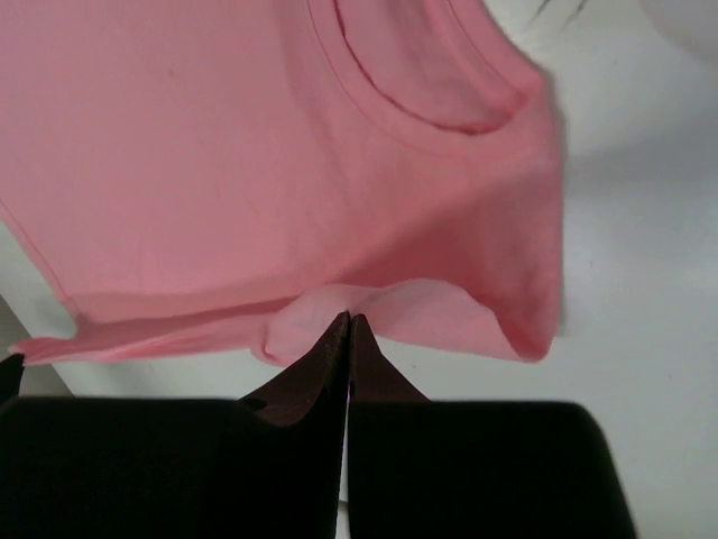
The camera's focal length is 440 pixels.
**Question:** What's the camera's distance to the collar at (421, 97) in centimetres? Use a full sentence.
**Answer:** The z-distance from the camera to the collar at (421, 97) is 22.9 centimetres.

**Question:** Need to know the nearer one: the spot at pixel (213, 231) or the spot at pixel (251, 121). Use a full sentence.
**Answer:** Checking the spot at pixel (213, 231) against the spot at pixel (251, 121), the one with less depth is the spot at pixel (251, 121).

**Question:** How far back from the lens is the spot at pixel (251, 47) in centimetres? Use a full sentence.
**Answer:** The distance between the lens and the spot at pixel (251, 47) is 26.0 centimetres.

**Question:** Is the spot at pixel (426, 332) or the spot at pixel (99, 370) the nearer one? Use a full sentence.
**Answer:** Between the spot at pixel (426, 332) and the spot at pixel (99, 370), the one that comes first in depth is the spot at pixel (426, 332).

